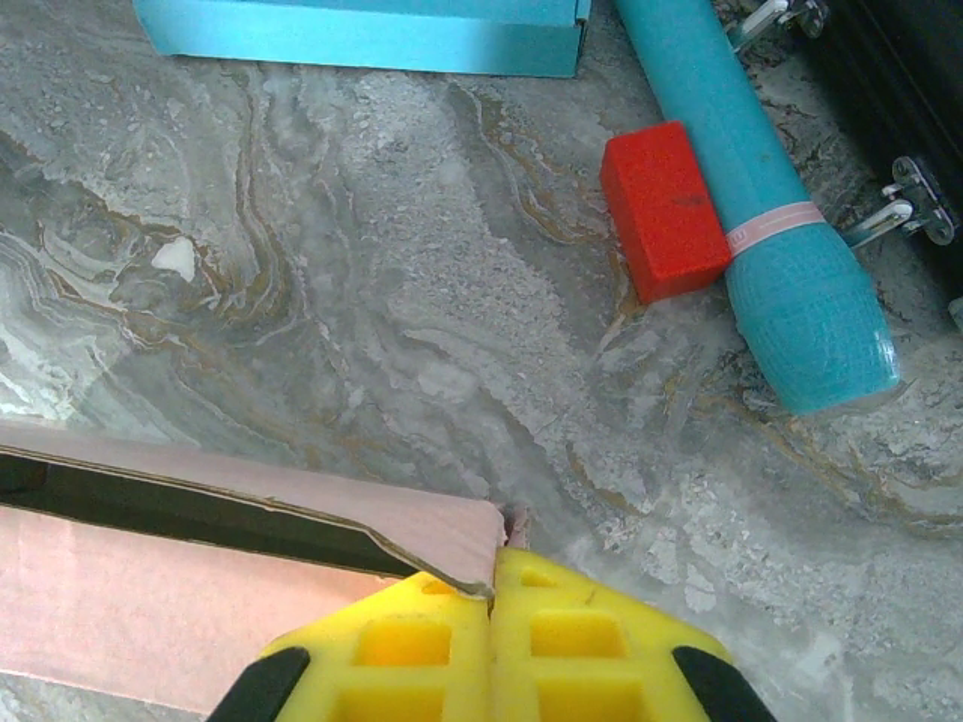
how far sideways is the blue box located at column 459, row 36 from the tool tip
Should be 1.0 cm to the left.
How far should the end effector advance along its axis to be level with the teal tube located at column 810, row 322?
10.9 cm.
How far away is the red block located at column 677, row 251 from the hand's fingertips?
Close to 15.8 cm.
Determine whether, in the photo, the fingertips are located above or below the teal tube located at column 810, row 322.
In the photo, the fingertips are below the teal tube located at column 810, row 322.
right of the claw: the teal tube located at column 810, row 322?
Yes
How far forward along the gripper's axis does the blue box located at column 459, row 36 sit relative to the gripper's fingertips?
It's 21.3 cm.
